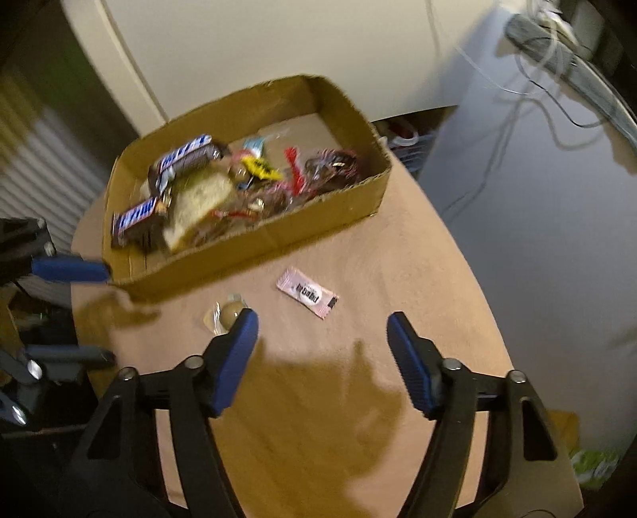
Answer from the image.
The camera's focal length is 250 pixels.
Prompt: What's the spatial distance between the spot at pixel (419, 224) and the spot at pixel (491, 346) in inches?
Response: 5.4 in

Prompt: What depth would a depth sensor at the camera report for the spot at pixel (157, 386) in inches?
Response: 2.4 in

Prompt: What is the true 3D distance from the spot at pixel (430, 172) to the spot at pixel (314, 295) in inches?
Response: 28.0 in

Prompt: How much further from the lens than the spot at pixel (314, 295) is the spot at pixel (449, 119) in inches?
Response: 13.3 in

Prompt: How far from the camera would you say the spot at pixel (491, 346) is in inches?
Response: 6.8 in

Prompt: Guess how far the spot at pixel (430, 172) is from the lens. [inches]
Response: 28.5 in

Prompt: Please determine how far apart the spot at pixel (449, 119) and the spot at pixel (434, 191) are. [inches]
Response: 10.7 in

